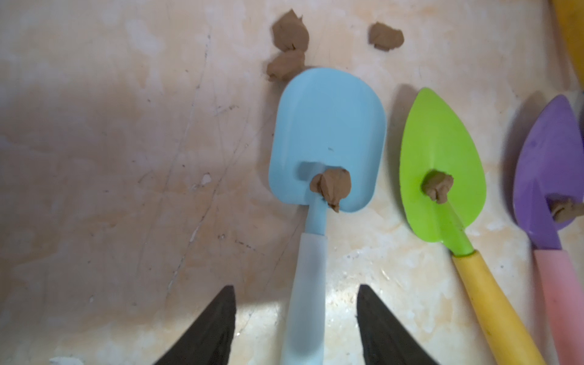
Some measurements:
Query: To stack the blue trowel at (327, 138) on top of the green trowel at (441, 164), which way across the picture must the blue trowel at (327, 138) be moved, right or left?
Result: Right.
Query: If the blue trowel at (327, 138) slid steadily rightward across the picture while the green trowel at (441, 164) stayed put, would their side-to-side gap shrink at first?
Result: Yes.
